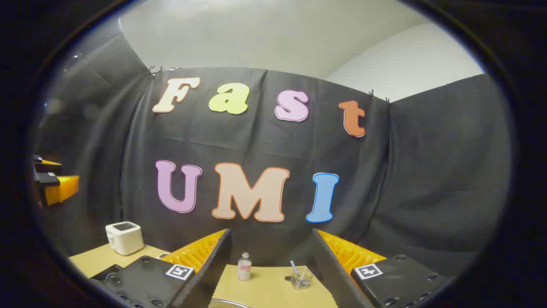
Depth reading at the bottle @ (244, 266), in centimeters? Leave out the unit.
54

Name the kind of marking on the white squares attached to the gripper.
Black-and-white fiducial-style marker patterns

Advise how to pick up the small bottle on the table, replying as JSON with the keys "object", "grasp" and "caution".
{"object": "small bottle", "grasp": "close the fingers around the sides of its body and lift straight up", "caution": "grip gently and keep it upright so it doesn't tip over or knock the clear container nearby"}

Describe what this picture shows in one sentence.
A fisheye view shows an open gripper with dark and yellow-orange fingers over a light wooden table holding a small bottle, a clear container and a white boxy object, in front of a black curtain with colourful letters spelling "Fast UMI".

